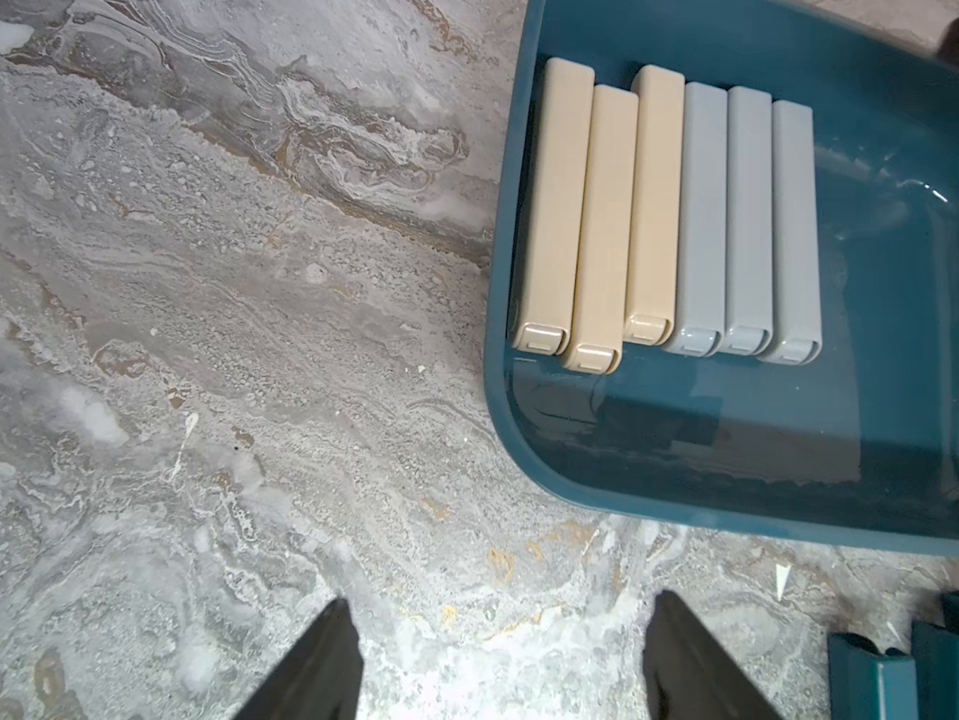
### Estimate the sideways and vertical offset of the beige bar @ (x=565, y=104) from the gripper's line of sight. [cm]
right 3.1 and up 7.8

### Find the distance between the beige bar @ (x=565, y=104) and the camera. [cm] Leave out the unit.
24.4

